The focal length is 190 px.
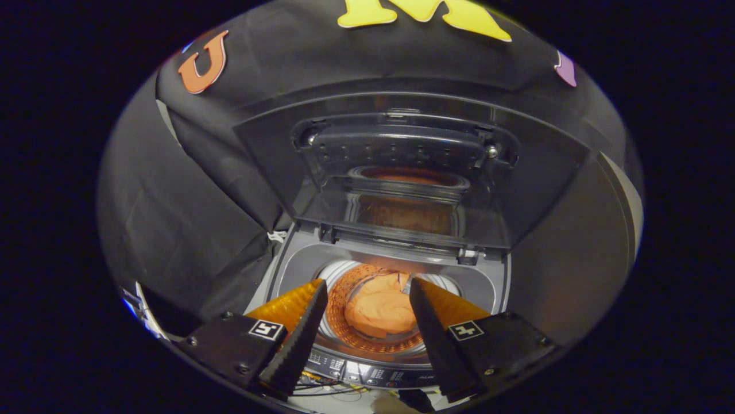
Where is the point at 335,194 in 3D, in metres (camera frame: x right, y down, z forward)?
(-0.044, -0.020, 0.215)

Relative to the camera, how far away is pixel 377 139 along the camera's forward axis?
13.5 centimetres

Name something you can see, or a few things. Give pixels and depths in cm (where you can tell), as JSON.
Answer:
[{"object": "grey top-loading washing machine", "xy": [298, 268], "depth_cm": 30.2}, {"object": "raised dark see-through lid", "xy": [402, 173]}]

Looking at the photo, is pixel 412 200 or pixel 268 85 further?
pixel 268 85

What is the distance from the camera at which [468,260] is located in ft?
0.74

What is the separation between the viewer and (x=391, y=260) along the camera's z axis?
10.86 inches

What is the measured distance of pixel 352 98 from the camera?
0.12 meters

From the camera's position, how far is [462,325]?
0.07 m

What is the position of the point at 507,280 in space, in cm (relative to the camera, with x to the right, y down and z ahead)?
(18.6, 11.3, 18.4)

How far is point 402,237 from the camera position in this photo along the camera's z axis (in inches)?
10.38

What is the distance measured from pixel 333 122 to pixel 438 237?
20.0 cm

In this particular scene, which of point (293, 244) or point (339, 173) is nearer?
point (339, 173)

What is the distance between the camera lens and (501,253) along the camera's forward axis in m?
0.21

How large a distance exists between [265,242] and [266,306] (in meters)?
1.18

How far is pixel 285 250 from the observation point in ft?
0.99

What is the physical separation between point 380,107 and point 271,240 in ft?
4.07

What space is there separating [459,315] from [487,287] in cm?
17.0

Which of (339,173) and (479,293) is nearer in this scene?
(339,173)
